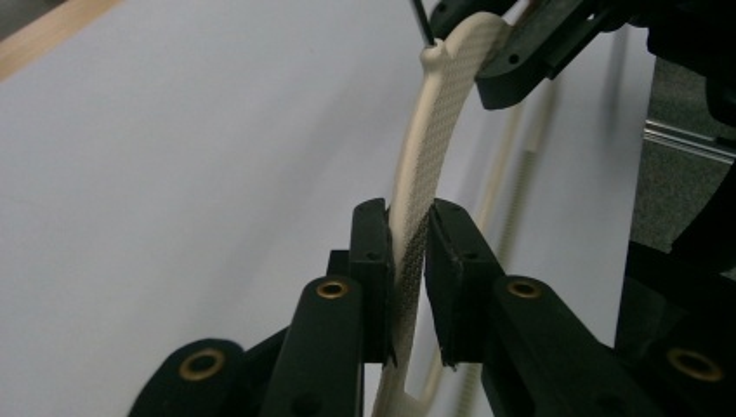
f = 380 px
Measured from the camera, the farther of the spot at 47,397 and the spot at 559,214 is the spot at 559,214.
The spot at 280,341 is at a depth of 71 millimeters.
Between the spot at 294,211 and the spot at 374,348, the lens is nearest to the spot at 374,348.
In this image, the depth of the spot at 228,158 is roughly 273 millimeters.
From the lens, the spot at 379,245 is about 86 millimeters away.
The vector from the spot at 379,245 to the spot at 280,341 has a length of 29 millimeters.
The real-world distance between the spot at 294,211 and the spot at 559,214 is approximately 172 millimeters.
